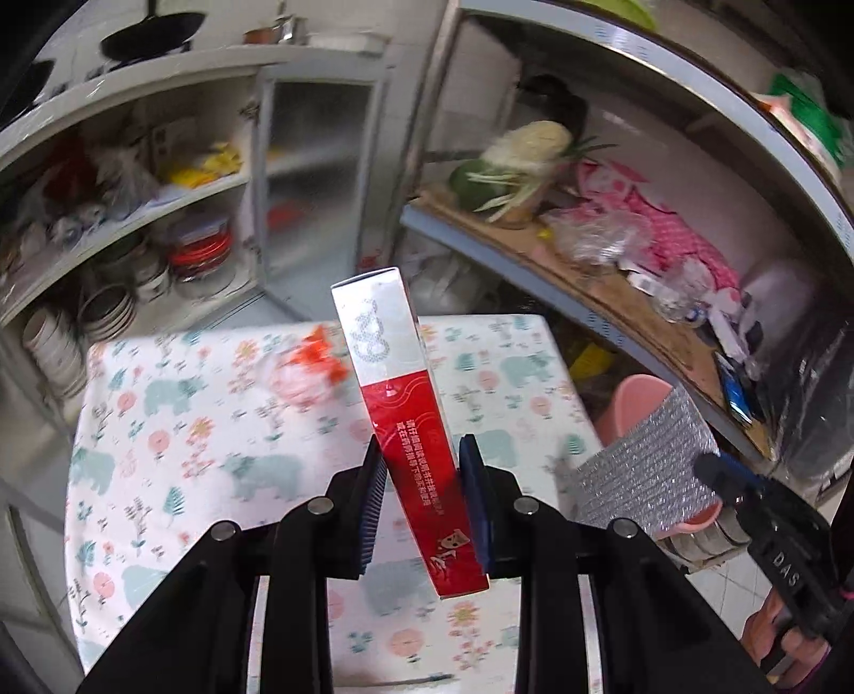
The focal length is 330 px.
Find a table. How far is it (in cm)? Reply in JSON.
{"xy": [160, 427], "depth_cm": 20.3}
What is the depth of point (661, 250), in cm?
52.2
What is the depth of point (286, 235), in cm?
74.8
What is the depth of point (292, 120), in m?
0.519
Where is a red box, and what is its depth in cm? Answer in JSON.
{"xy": [406, 417], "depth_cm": 10.9}
